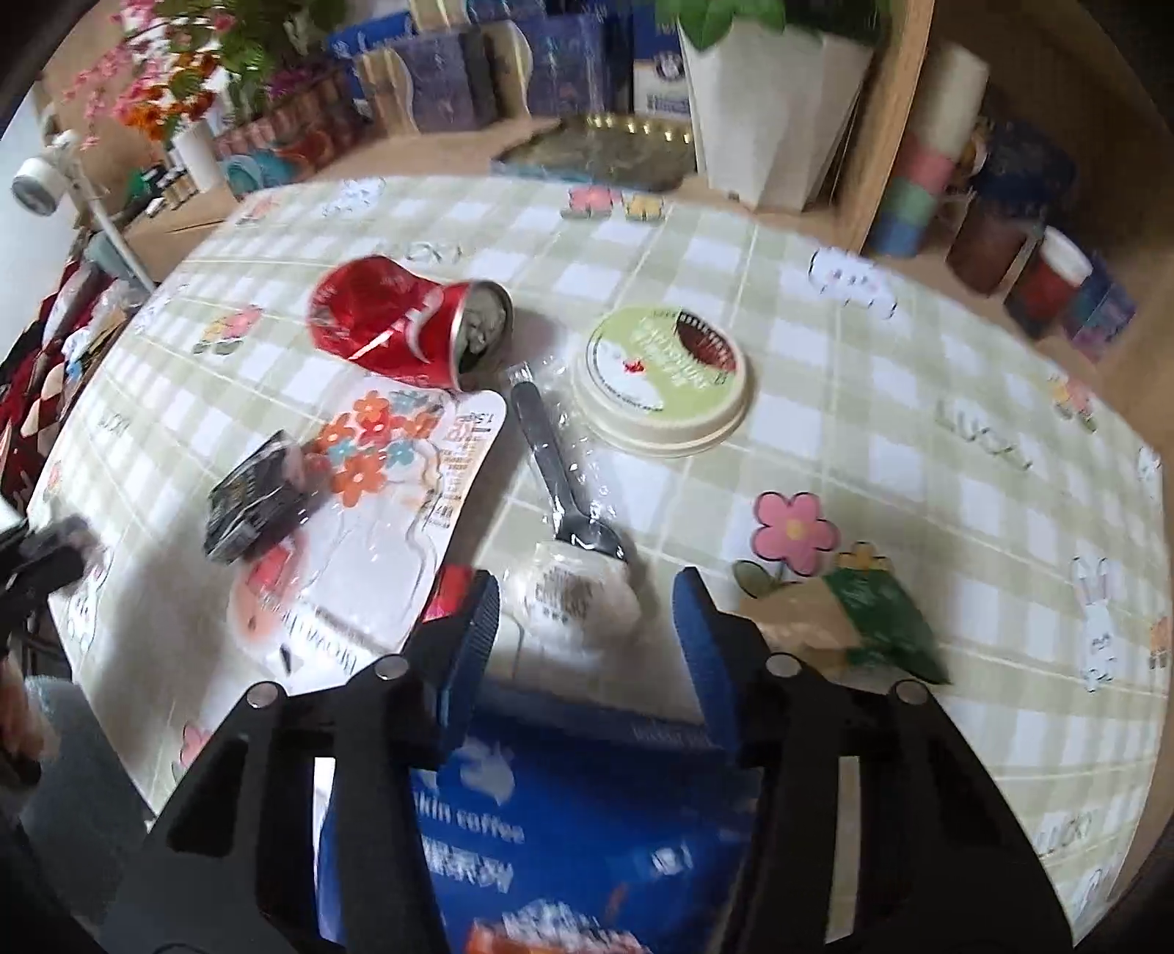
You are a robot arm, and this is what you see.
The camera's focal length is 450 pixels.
Consider two statements: the round lid at pixel [658, 382] is to the right of the crushed red can at pixel [422, 332], and the round lid at pixel [658, 382] is to the left of the crushed red can at pixel [422, 332]. Which statement fails, the second claim or the first claim?
the second claim
Cropping steadily from the left border, which object starts losing pixels first: the crushed red can at pixel [422, 332] or the round lid at pixel [658, 382]?
the crushed red can
